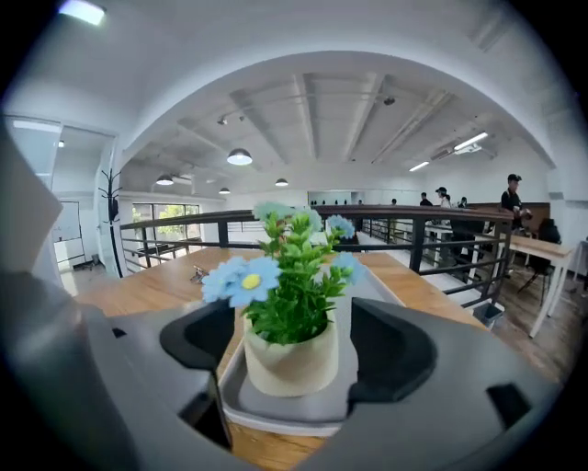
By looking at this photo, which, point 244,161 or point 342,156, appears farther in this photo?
point 342,156

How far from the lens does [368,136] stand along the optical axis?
402.4 cm

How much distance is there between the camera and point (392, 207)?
713 mm

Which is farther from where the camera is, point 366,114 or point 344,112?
point 344,112

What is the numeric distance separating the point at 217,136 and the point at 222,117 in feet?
6.133

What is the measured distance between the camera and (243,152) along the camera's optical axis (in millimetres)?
2631

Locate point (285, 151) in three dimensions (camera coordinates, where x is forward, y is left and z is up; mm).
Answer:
(5684, 260, 3588)

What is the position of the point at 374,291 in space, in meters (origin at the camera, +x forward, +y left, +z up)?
(0.297, -0.204, -0.145)

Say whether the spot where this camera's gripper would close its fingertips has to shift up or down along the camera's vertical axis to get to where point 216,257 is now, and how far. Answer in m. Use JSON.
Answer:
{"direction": "down", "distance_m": 0.071}

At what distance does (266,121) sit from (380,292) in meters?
4.972

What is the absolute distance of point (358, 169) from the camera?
6.238 metres

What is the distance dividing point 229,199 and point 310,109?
20.621 feet

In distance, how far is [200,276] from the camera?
38.1 centimetres

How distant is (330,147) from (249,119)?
143.23 inches

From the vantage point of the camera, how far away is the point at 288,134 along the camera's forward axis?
4.469 m

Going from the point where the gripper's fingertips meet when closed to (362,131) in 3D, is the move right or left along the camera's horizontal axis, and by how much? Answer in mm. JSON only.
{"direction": "right", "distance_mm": 2409}

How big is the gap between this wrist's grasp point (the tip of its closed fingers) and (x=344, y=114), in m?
4.935

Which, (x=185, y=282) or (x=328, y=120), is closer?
(x=185, y=282)

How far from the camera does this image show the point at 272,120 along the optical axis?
355.3cm

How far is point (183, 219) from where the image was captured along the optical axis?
41.16 inches

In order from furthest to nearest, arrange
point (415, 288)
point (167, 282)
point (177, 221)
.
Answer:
point (177, 221)
point (167, 282)
point (415, 288)

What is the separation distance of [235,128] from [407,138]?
18.691ft

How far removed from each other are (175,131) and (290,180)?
5.299m

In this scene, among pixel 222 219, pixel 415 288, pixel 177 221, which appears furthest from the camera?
pixel 177 221

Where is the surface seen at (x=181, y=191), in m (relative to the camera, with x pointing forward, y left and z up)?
(5.490, 5.204, 1.917)

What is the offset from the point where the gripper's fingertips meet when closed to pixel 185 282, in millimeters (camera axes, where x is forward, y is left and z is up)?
(262, 331, -109)

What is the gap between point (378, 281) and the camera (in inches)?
11.75
